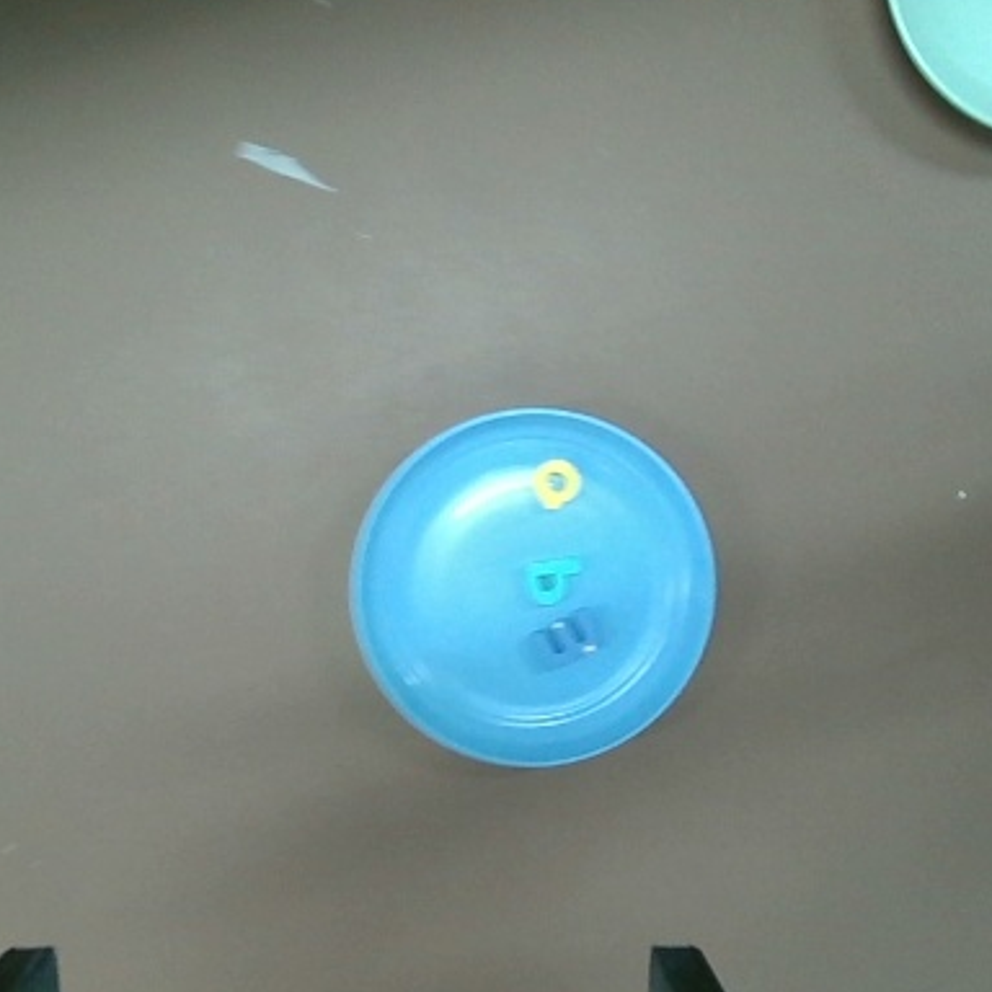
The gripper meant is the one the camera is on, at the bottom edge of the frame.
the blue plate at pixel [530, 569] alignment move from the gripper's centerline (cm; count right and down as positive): [7.1, -4.0]
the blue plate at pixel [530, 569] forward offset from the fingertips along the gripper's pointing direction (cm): 40.0
